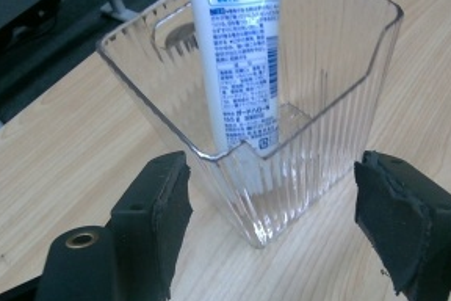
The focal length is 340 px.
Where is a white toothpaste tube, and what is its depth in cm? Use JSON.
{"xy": [235, 18], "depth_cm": 16.0}
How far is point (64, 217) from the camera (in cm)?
25.2
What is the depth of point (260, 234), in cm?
19.2
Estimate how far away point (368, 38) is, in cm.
16.8
